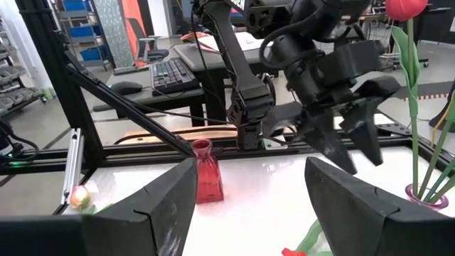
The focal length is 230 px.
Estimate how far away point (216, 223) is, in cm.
37.6
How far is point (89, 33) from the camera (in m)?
4.401
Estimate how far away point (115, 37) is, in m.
3.269
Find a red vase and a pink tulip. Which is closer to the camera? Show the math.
Red vase: at (209, 194), depth ≈ 41.0 cm
Pink tulip: at (403, 10), depth ≈ 22.7 cm
Depths: 22.7 < 41.0
Closer: pink tulip
